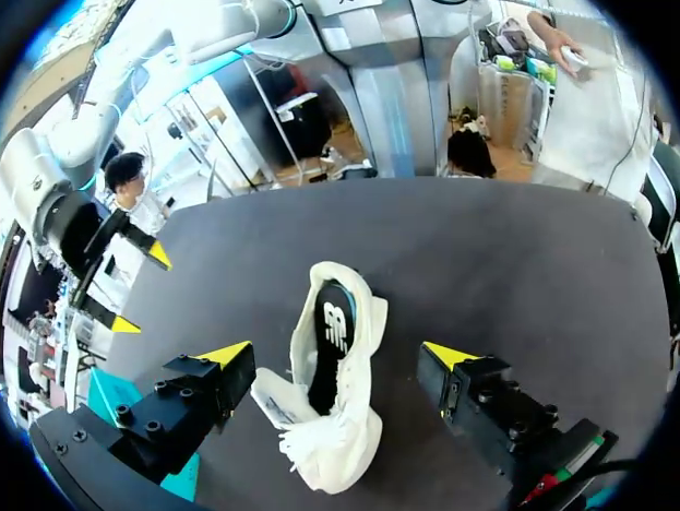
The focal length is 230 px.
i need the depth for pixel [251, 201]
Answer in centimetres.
Roughly 59.7 centimetres.

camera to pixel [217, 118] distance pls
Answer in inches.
77.7 inches from the camera.

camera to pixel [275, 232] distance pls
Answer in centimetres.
Its depth is about 48.8 centimetres.

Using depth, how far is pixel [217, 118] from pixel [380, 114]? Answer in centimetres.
approx 229.7 centimetres

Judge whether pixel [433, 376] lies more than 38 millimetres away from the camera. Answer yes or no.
yes

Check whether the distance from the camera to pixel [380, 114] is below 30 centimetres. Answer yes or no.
no

